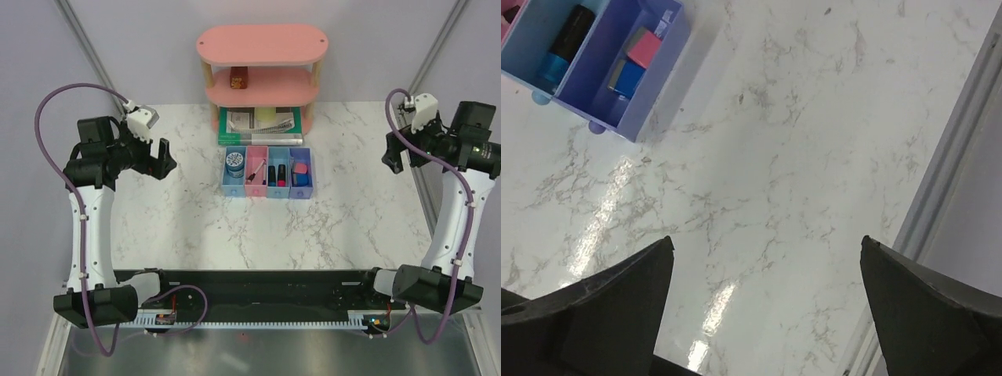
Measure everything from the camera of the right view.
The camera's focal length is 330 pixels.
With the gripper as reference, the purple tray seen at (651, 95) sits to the left.
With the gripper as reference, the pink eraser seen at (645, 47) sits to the left.
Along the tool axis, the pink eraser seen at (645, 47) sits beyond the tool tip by 34 cm.
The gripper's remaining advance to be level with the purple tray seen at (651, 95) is 30 cm.
